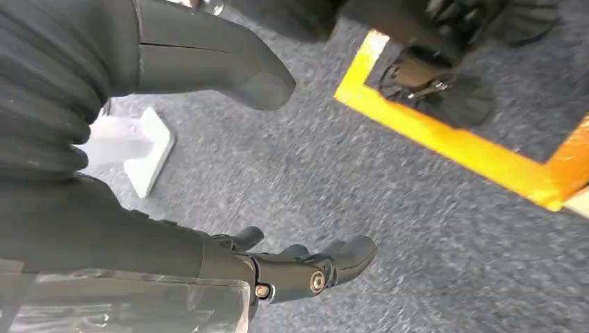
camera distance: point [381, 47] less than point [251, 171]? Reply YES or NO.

YES

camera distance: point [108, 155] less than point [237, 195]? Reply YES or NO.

NO

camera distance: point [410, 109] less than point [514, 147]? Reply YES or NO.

NO

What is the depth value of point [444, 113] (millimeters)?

607mm

